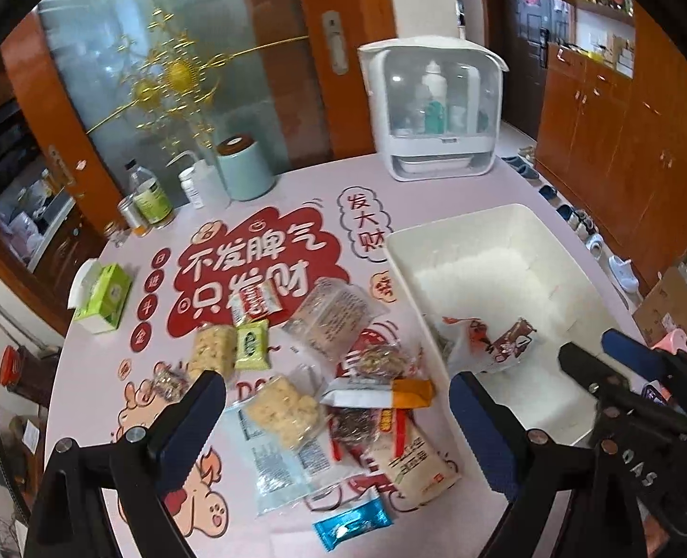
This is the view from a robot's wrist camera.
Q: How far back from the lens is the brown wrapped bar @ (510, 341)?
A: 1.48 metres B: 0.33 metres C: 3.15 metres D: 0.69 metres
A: B
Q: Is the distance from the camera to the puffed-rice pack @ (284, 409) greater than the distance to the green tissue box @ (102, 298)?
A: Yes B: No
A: B
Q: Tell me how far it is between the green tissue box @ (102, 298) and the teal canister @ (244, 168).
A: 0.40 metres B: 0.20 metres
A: A
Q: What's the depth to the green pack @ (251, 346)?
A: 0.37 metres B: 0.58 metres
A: A
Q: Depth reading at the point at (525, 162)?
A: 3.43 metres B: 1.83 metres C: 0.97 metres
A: B
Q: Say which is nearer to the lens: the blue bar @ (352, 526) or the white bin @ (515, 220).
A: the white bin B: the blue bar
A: B
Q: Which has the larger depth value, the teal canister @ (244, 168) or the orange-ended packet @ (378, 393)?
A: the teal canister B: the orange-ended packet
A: A
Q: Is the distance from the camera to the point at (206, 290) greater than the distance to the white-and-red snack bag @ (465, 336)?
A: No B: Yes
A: B
